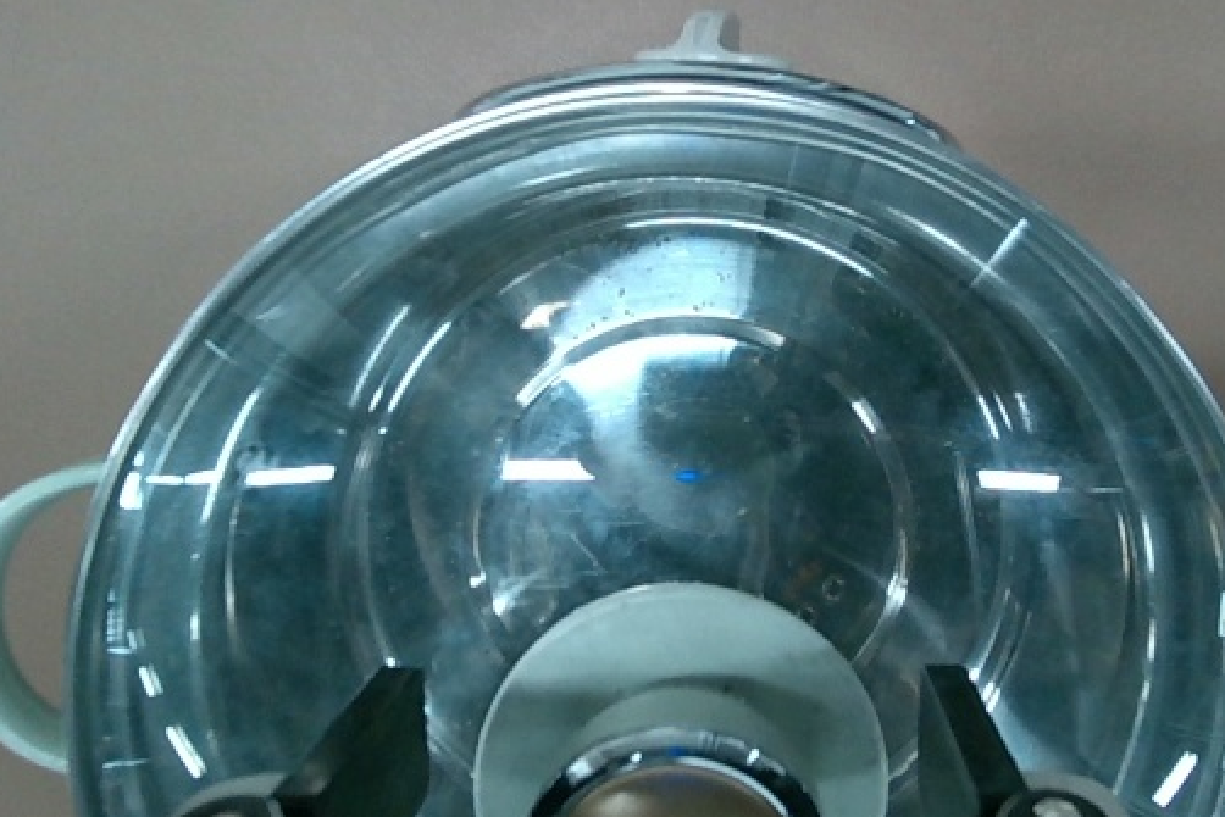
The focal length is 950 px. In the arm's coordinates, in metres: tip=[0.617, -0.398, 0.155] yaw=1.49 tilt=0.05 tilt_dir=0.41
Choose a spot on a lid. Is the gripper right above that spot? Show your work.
Lid: pixel (679, 403)
Where the gripper would land: (673, 694)
Error right in the picture ≈ 0.001 m
Error up in the picture ≈ 0.044 m
Picture right, in the arm's axes = (cos(yaw), sin(yaw)) = (cos(1.49), sin(1.49)) = (0.081, 0.997)
Picture up, in the arm's axes = (-sin(yaw), cos(yaw)) = (-0.997, 0.081)
Move = error right · picture right + error up · picture up = 0.001 · (0.081, 0.997) + 0.044 · (-0.997, 0.081) = (-0.044, 0.005) m
Target = tip + move = (0.617, -0.398) + (-0.044, 0.005) = (0.573, -0.393) m
Distance to move = √((-0.044)² + 0.005²) = 0.044 m
Lined up (within 0.02 m)? 0.044 ≥ 0.02, so no
